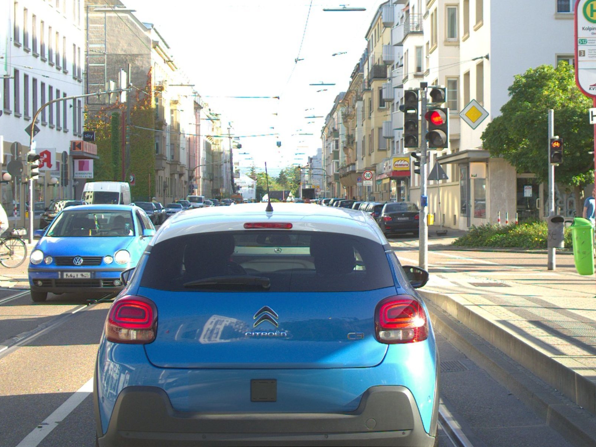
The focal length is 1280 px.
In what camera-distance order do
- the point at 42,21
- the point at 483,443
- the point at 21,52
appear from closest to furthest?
the point at 483,443 < the point at 21,52 < the point at 42,21

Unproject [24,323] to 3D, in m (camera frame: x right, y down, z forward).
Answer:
(-3.37, 1.23, 15.73)

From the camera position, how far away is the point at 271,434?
5.80 m

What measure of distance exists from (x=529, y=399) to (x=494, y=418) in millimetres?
620

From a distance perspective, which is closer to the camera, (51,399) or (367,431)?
(367,431)

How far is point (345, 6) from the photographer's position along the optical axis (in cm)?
4926

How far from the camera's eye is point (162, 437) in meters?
5.89

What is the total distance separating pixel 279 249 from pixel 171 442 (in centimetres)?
106

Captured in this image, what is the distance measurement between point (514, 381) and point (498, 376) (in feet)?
2.18

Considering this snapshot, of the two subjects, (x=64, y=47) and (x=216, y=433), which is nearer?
(x=216, y=433)

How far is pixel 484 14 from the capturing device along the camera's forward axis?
2098 inches

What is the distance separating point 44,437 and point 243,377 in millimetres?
2795

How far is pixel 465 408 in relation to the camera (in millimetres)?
9453

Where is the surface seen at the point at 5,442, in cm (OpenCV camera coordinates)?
(-182, 135, 796)

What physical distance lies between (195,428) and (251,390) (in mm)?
305

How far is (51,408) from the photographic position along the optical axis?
30.1 feet

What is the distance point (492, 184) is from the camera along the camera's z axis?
5300 centimetres

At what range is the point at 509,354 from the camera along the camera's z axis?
11.6 meters

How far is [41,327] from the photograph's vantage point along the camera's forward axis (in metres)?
15.3

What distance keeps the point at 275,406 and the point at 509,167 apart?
4398cm

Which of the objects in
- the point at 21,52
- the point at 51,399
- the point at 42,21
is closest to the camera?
the point at 51,399

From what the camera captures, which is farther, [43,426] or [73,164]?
[73,164]

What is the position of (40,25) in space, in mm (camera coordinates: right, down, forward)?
(-12189, -9303, 60548)
